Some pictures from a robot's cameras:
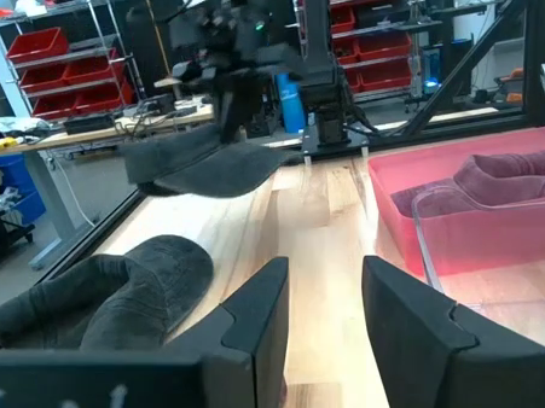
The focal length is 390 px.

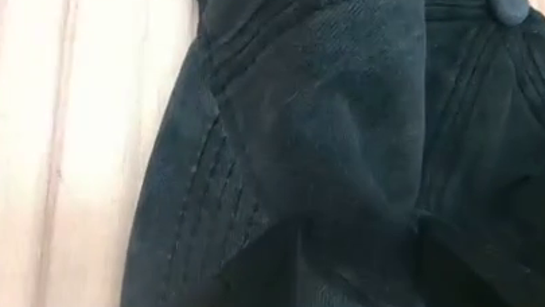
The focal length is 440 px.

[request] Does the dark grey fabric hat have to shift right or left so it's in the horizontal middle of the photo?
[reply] left
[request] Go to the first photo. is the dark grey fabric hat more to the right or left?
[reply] left
